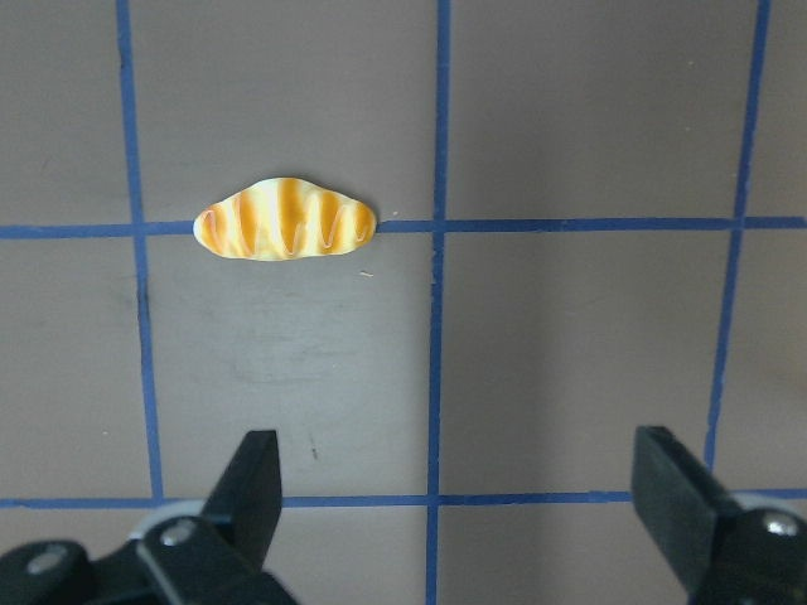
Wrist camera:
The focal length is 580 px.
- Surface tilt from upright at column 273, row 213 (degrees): 83
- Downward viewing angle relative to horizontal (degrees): 81
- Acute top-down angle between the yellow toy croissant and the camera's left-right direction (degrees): 6
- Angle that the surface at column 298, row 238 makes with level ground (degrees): 15
